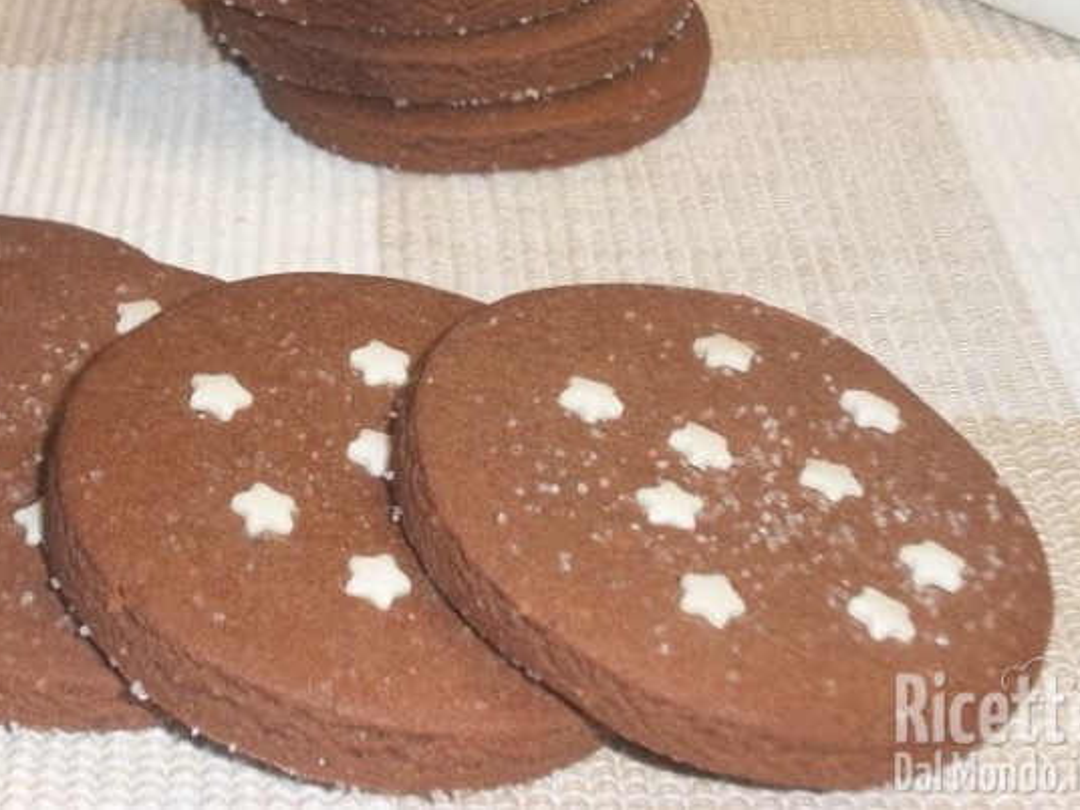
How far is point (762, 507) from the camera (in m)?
0.170
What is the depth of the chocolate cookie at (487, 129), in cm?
25.4
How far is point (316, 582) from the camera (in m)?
0.168
